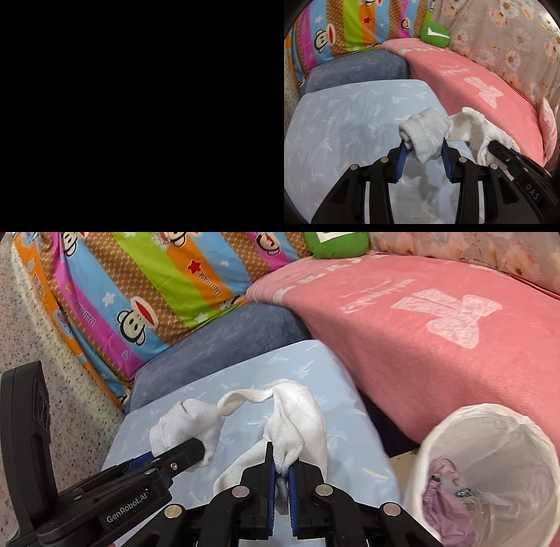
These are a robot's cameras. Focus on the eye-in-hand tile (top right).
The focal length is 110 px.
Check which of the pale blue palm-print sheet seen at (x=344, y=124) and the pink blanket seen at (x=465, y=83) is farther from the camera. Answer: The pink blanket.
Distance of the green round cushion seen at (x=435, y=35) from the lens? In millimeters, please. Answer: 918 mm.
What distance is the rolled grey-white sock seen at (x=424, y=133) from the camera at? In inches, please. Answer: 3.8 in.
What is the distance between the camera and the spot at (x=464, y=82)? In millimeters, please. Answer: 466 mm.
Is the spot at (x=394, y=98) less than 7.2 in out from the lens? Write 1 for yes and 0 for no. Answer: 0
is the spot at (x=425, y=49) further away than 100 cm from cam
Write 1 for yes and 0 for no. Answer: 0
